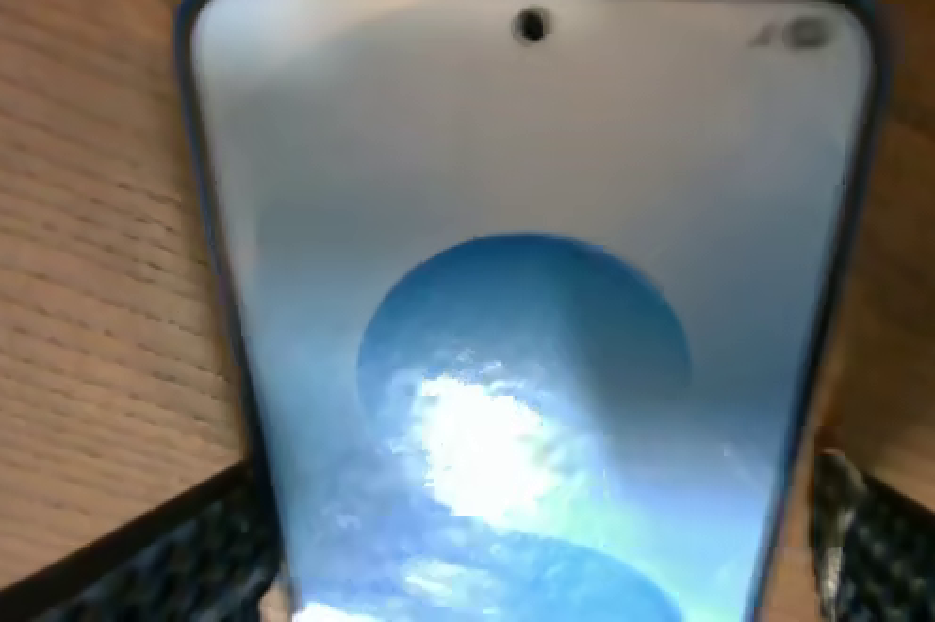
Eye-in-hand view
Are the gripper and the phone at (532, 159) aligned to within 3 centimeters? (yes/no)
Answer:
no
